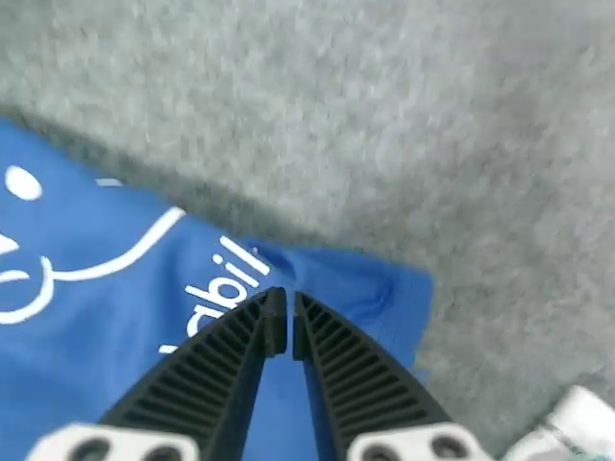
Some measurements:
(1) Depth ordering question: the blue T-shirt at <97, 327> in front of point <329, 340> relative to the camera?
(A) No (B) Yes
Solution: (A)
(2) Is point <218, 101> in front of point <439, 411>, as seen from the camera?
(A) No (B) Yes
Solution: (A)
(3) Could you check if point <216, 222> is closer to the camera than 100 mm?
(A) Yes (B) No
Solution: (B)
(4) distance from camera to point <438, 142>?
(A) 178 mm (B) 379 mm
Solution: (A)
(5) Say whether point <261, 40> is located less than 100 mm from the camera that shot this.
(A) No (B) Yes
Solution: (A)
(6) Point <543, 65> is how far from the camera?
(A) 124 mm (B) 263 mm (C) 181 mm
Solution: (C)
